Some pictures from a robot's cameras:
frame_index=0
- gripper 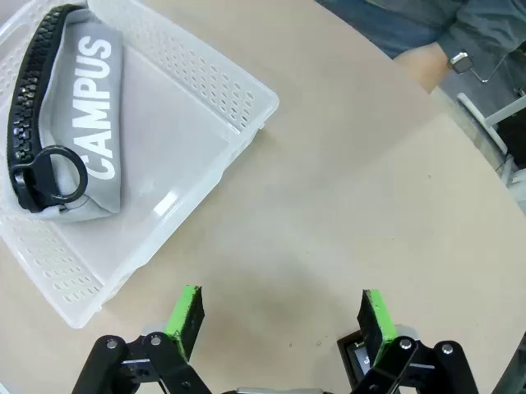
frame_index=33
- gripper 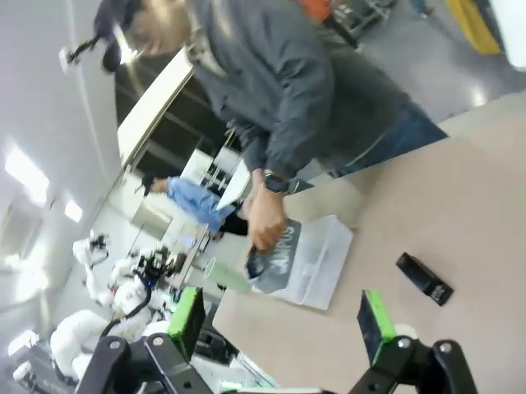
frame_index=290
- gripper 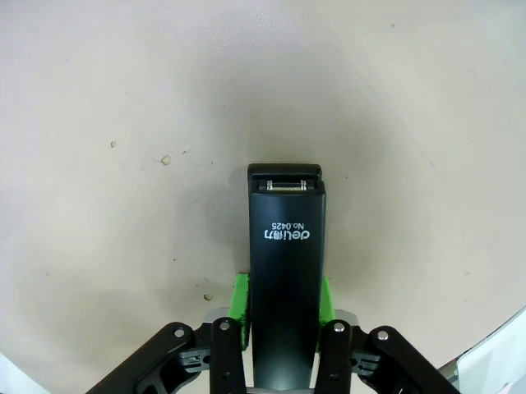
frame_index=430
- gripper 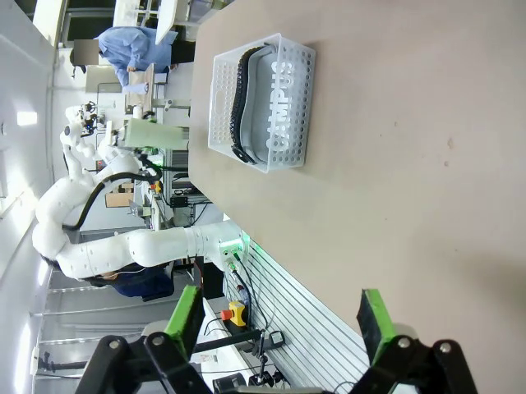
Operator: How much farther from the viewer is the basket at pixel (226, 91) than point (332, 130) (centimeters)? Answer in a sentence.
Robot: The extra depth of the basket at pixel (226, 91) over point (332, 130) is 23.5 cm.
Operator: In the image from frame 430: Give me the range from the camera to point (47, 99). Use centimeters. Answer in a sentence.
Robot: The estimated depth of point (47, 99) from the camera is 359.7 cm.
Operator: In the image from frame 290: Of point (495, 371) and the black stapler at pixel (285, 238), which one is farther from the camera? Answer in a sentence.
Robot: Seen from the camera, of the black stapler at pixel (285, 238) and point (495, 371) the further one is point (495, 371).
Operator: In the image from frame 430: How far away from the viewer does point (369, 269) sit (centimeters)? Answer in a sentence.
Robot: By my estimate, point (369, 269) is 37.4 cm from the camera.
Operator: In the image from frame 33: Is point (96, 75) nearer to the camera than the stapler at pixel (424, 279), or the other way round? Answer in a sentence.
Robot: Of the stapler at pixel (424, 279) and point (96, 75), the shallower in depth is the stapler at pixel (424, 279).
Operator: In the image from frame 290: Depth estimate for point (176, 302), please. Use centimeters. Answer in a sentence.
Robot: The camera is separated from point (176, 302) by 16.5 cm.
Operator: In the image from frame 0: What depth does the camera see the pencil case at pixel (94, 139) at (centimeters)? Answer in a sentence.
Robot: The depth of the pencil case at pixel (94, 139) is 22.6 cm.
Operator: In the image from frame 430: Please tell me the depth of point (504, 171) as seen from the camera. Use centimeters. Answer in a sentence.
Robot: By my estimate, point (504, 171) is 20.9 cm from the camera.
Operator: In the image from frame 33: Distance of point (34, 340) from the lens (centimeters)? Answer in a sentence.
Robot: The distance between the lens and point (34, 340) is 315.9 cm.
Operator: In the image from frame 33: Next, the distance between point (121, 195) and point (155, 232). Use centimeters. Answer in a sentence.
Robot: Measured point to point, point (121, 195) and point (155, 232) are 93.6 cm apart.
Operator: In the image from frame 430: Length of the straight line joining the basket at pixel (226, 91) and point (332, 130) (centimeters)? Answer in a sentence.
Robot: Measured point to point, the basket at pixel (226, 91) and point (332, 130) are 33.6 cm apart.
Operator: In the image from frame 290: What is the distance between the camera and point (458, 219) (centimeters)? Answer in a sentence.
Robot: From where the picture was taken, point (458, 219) is about 15.7 cm away.
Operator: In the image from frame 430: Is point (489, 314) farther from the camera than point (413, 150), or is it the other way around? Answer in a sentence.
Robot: Of point (489, 314) and point (413, 150), the one with the larger depth is point (413, 150).
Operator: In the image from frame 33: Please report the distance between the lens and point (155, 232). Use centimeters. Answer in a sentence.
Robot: From the lens, point (155, 232) is about 510.2 cm away.
